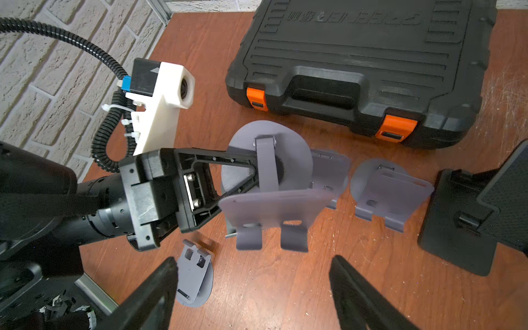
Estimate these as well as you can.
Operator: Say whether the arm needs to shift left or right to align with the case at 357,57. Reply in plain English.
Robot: Horizontally, the case at 357,57 is offset from the gripper to the right.
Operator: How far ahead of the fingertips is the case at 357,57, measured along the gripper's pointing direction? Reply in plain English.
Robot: In the pointing direction, the distance still to close between the jaws and the case at 357,57 is 258 mm.
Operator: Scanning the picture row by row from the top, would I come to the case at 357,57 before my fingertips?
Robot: Yes.
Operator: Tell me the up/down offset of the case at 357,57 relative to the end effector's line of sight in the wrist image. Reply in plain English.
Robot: In the wrist camera image, the vertical offset of the case at 357,57 from the gripper's pointing line is 95 mm up.
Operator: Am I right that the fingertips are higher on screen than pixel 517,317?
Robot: Yes.
